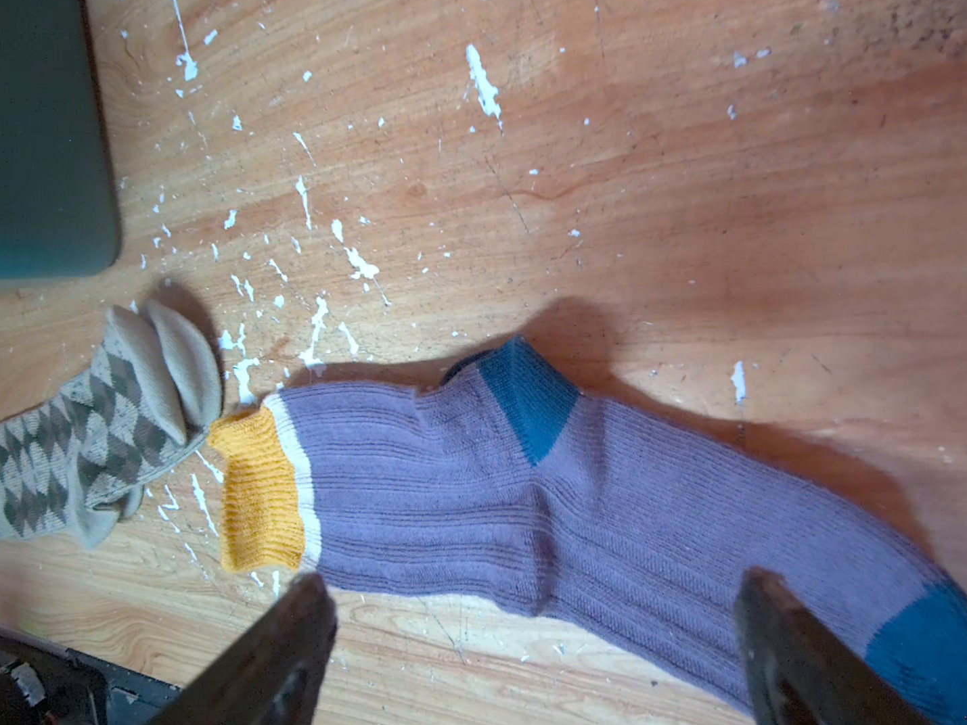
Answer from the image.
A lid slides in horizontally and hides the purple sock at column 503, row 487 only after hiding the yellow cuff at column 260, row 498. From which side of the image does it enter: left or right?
left
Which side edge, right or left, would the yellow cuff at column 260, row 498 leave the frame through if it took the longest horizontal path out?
right
